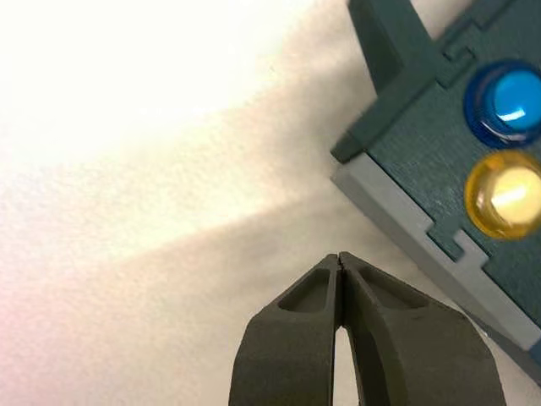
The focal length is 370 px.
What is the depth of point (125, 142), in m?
0.218
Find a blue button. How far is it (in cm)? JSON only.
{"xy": [506, 103], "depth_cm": 13.1}
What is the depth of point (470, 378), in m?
0.069
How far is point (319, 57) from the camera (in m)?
0.223
